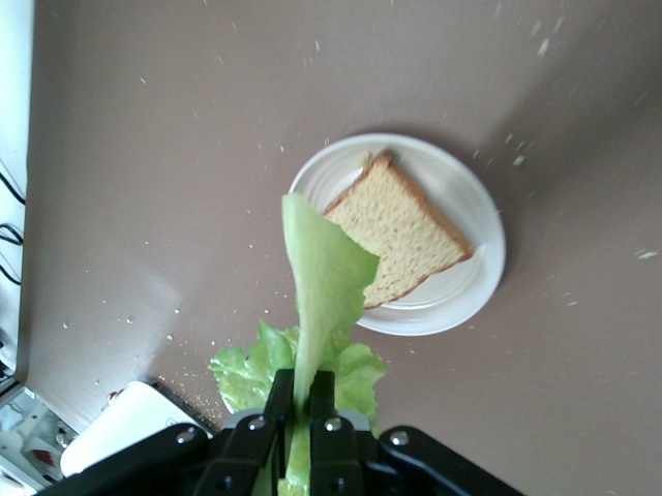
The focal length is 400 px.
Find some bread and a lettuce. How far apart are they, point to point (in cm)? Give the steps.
Bread: pixel (385, 212), depth: about 33.7 cm
Lettuce: pixel (334, 269), depth: about 17.8 cm
Offset in the image plane: about 5.9 cm
Depth offset = 33.7 - 17.8 = 15.9 cm
Total distance = sqrt(offset in the image plane^2 + depth offset^2) = sqrt(5.9^2 + 15.9^2) = 17.0 cm
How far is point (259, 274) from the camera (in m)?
0.470
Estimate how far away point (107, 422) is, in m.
0.659
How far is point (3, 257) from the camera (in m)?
0.716
